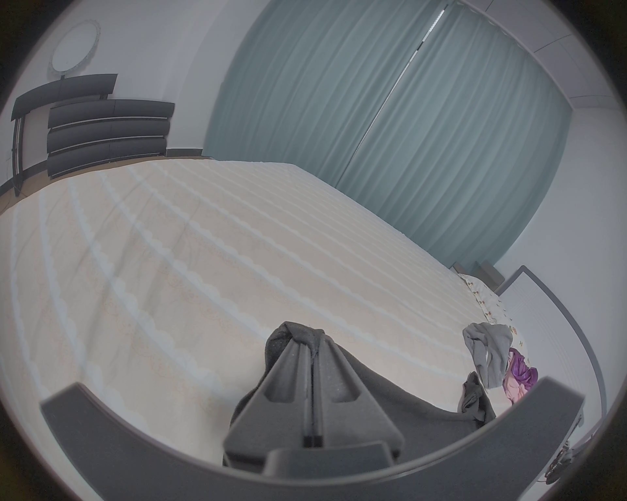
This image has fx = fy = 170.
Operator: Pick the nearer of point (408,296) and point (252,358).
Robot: point (252,358)
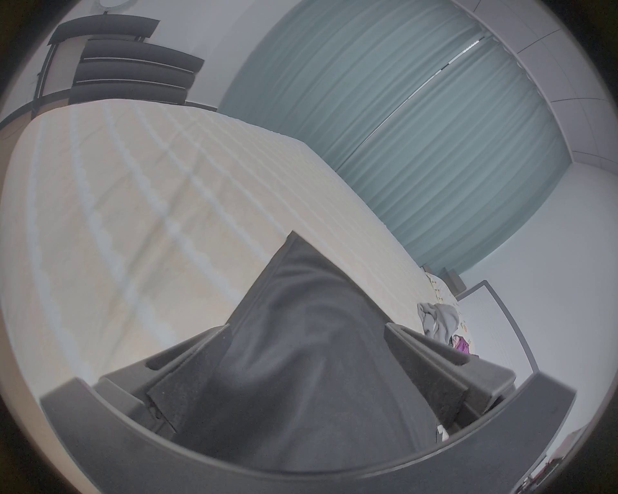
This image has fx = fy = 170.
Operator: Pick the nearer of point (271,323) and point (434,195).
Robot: point (271,323)
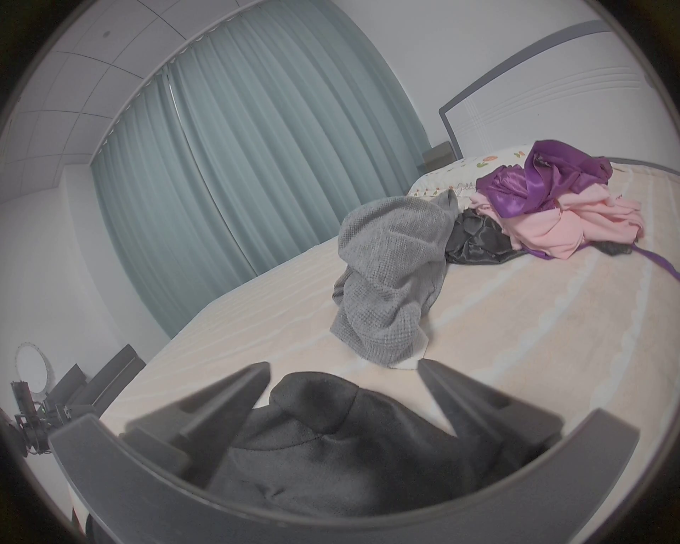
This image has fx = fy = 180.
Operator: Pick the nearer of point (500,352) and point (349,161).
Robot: point (500,352)
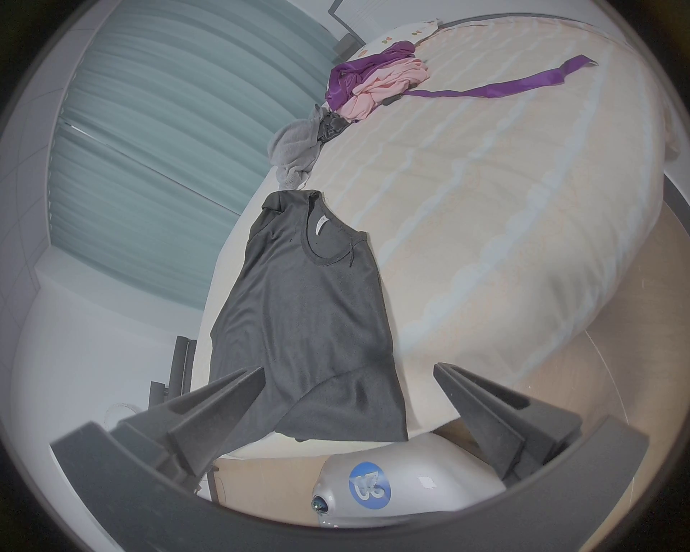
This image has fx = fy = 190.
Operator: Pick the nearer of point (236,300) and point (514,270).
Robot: point (514,270)
